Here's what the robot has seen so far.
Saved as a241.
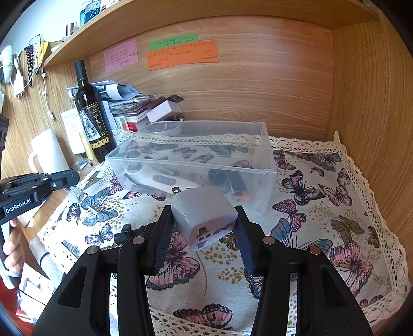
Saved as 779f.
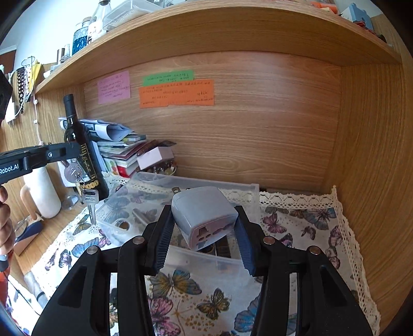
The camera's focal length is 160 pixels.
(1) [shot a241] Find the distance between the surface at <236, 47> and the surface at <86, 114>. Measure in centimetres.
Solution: The surface at <86, 114> lies at a distance from the surface at <236, 47> of about 39.9 cm.
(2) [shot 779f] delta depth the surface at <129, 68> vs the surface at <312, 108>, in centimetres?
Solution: The surface at <129, 68> sits deeper in the scene than the surface at <312, 108>, by 5.8 cm.
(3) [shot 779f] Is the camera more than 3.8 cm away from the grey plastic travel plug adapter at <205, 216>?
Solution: yes
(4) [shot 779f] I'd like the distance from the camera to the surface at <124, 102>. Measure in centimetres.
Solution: The surface at <124, 102> lies at roughly 39.9 cm from the camera.
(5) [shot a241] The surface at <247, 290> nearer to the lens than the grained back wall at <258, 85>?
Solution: yes
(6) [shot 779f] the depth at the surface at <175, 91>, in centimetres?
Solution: Looking through the camera, the surface at <175, 91> is about 35.3 cm away.
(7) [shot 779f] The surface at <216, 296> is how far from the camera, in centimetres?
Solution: The camera is separated from the surface at <216, 296> by 17.0 cm.
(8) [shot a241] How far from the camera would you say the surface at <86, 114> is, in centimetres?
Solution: The distance from the camera to the surface at <86, 114> is 29.2 cm.
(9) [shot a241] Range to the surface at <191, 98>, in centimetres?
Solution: Looking through the camera, the surface at <191, 98> is about 41.3 cm away.
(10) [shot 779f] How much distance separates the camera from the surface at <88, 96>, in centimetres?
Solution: The estimated depth of the surface at <88, 96> from the camera is 41.4 cm.
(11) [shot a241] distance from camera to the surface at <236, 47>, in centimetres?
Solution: Measured from the camera, the surface at <236, 47> is 29.9 cm away.
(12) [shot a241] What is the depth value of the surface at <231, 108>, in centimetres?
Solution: The range from the camera to the surface at <231, 108> is 40.3 cm.
